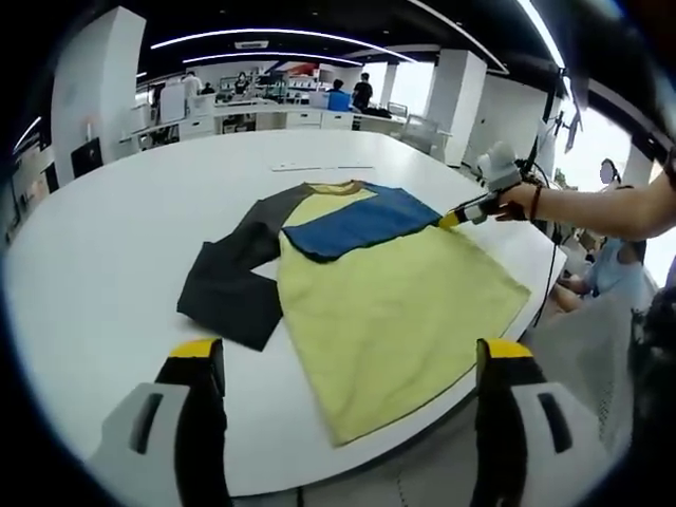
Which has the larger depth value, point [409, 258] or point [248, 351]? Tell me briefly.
The more distant is point [409, 258].
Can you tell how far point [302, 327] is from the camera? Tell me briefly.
About 21.3cm.
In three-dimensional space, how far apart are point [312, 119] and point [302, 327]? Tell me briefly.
Best guess: 250.1cm.
